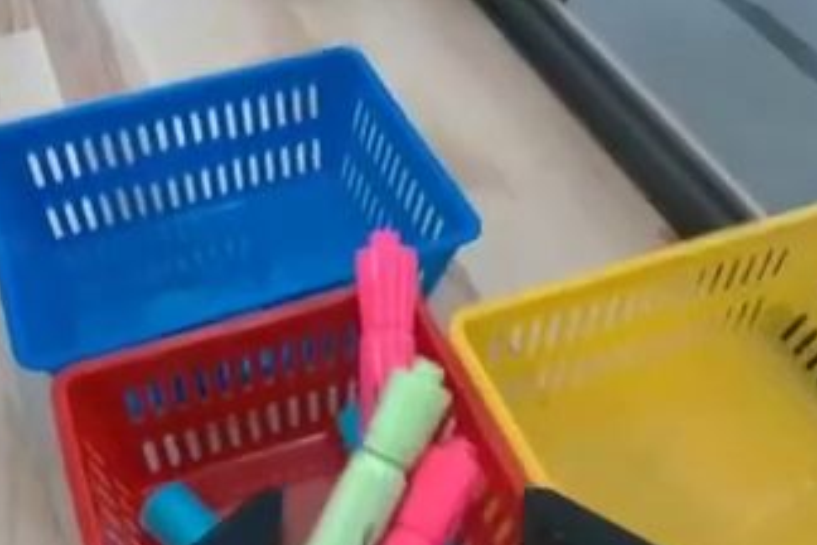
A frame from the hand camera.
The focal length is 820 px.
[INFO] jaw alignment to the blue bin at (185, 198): left: 6.9 cm, up: 0.5 cm
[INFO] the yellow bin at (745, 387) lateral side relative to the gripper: right
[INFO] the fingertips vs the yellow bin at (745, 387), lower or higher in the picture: lower
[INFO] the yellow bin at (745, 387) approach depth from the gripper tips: 18.1 cm
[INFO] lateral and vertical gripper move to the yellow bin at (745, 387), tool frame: right: 14.2 cm, down: 5.3 cm
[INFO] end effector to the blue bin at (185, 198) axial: 24.7 cm
